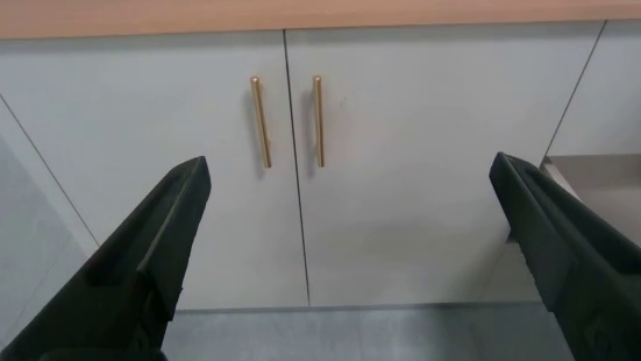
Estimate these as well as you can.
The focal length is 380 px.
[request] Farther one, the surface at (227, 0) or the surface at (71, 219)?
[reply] the surface at (71, 219)
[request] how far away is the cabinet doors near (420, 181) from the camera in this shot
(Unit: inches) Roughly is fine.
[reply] 25in
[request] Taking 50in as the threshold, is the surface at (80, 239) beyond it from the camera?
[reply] no
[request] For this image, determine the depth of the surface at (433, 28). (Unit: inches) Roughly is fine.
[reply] 18in
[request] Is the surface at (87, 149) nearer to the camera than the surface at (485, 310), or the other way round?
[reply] the surface at (87, 149)
